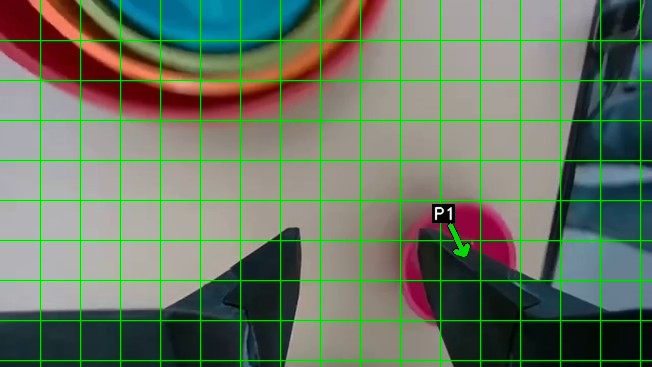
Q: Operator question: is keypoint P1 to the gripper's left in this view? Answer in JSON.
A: {"result": false}
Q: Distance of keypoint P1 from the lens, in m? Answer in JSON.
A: {"result_m": 0.084}
